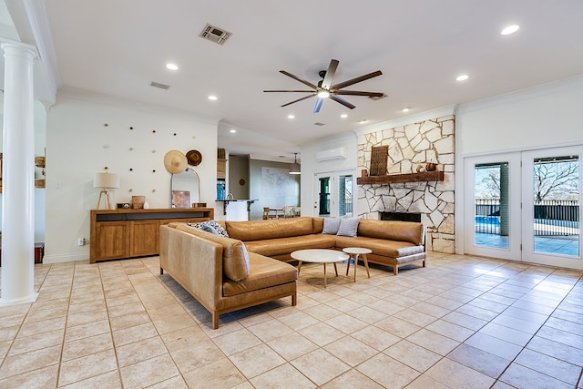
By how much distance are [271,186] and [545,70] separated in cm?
944

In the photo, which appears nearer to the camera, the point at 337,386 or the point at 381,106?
the point at 337,386

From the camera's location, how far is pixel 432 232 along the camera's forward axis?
6.08 meters

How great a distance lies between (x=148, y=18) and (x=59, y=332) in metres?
3.18

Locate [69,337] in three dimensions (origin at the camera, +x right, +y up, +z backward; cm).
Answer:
(-185, -119, -229)

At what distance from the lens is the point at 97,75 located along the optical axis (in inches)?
172

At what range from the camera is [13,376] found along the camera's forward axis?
179cm

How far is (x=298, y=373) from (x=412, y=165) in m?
5.66

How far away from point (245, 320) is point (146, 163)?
4403 mm

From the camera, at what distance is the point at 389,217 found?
6.87 metres

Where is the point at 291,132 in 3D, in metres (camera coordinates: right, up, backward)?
(-0.01, 1.76, -7.84)

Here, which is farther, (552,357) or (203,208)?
(203,208)

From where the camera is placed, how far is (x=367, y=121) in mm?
6828

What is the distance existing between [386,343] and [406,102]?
4.70 meters

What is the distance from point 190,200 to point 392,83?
468 cm

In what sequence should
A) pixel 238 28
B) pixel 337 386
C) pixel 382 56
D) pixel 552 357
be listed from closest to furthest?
pixel 337 386
pixel 552 357
pixel 238 28
pixel 382 56

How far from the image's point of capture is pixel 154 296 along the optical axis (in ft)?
10.6

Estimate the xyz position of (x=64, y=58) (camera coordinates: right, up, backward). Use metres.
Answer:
(-3.20, 1.91, -3.88)

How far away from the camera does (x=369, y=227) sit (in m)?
5.27

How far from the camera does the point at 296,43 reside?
3.39 m

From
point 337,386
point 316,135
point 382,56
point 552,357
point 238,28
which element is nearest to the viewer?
point 337,386

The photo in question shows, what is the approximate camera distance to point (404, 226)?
15.9ft

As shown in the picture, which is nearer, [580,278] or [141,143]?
[580,278]
